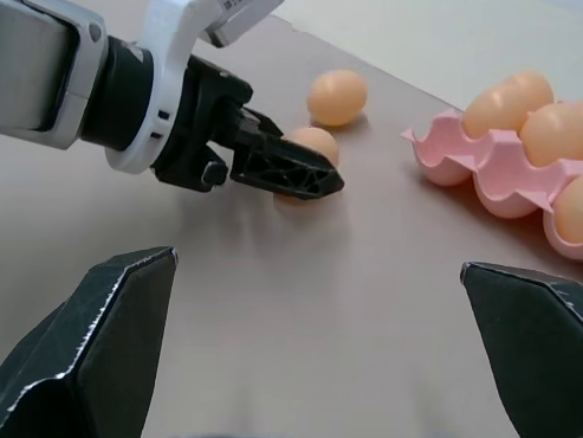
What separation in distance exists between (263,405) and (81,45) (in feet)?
0.526

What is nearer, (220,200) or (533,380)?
(533,380)

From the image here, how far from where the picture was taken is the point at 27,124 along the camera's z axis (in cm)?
18.6

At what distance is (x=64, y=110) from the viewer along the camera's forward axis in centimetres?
19.1

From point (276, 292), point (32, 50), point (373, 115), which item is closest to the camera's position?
point (32, 50)

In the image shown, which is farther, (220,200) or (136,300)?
(220,200)

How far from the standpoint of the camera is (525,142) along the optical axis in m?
0.294

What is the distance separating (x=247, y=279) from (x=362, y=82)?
0.610ft

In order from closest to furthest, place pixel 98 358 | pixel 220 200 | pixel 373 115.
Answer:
pixel 98 358 < pixel 220 200 < pixel 373 115

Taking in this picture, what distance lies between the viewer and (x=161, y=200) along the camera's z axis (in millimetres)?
284

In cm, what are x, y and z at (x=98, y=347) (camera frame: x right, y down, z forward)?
(-2.6, 1.7, 6.2)

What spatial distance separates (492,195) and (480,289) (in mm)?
193

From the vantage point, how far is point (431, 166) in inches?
11.58

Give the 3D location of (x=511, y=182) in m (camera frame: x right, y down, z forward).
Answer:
(0.136, -0.022, 0.290)

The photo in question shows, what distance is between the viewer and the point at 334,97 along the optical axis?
34.0 cm

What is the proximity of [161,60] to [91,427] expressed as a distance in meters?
0.182

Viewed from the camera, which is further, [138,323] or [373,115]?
[373,115]

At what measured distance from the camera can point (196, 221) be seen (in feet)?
0.895

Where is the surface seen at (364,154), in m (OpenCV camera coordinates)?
(0.052, -0.046, 0.335)

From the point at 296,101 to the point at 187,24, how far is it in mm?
186

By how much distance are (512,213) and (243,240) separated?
0.155 metres

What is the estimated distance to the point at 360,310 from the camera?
0.230 meters

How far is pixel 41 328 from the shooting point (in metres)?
0.066
